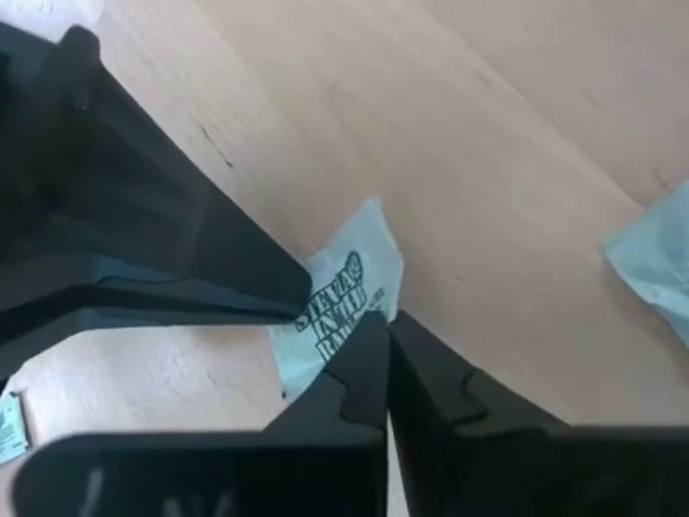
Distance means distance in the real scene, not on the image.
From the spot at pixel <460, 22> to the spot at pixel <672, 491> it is 9.7 cm.
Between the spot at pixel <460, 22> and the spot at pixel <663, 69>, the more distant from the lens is the spot at pixel <460, 22>.
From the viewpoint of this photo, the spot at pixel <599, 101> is 8.6 cm away.
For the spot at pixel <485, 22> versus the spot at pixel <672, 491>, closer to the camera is the spot at pixel <672, 491>.
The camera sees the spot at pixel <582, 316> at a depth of 8.9 cm.
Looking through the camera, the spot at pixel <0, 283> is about 9.3 cm away.
